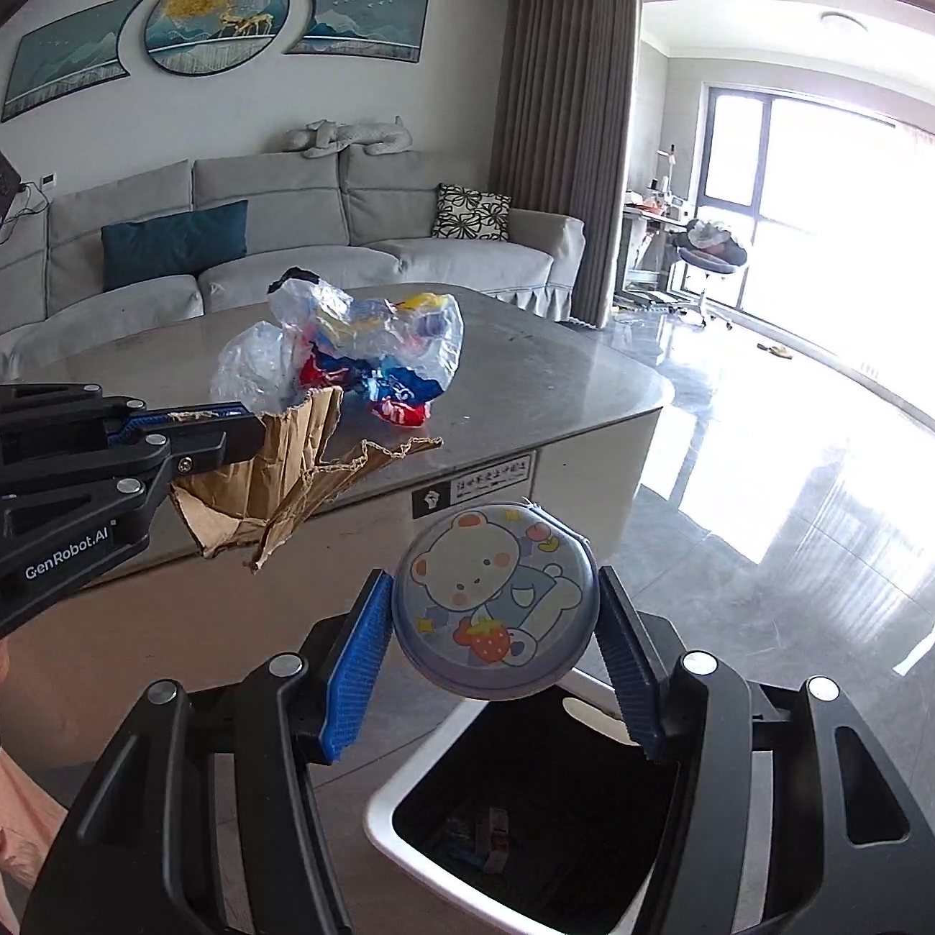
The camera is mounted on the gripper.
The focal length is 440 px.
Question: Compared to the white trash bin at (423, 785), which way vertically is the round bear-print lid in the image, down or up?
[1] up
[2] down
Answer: 1

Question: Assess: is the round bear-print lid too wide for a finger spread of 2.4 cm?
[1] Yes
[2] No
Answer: 1

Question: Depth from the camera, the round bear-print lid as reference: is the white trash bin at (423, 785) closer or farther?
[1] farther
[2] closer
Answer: 1

